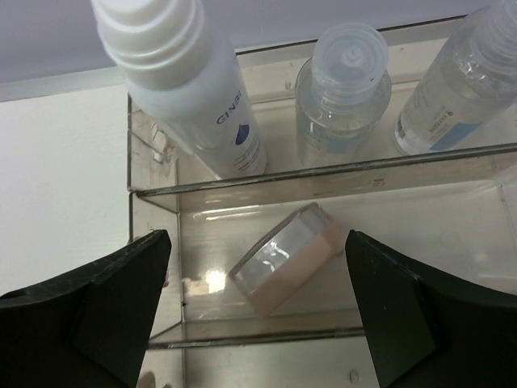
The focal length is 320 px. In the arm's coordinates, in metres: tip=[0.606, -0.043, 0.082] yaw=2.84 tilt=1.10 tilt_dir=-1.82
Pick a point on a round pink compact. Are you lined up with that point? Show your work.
Round pink compact: pixel (286, 271)
Where the gripper would land, going straight down: (259, 240)
Offset right in the picture ≈ 0.013 m
Offset up in the picture ≈ -0.016 m
Picture right, in the arm's axes = (cos(yaw), sin(yaw)) = (cos(2.84), sin(2.84)) = (-0.955, 0.297)
Picture up, in the arm's axes = (-sin(yaw), cos(yaw)) = (-0.297, -0.955)
Move = offset right × picture right + offset up × picture up = 0.013 × (-0.955, 0.297) + (-0.016) × (-0.297, -0.955) = (-0.008, 0.019) m
New position = tip + move = (0.606, -0.043) + (-0.008, 0.019) = (0.598, -0.024) m
Distance to move = √((-0.008)² + 0.019²) = 0.021 m
Lined up (within 0.02 m)? 0.021 ≥ 0.02, so no
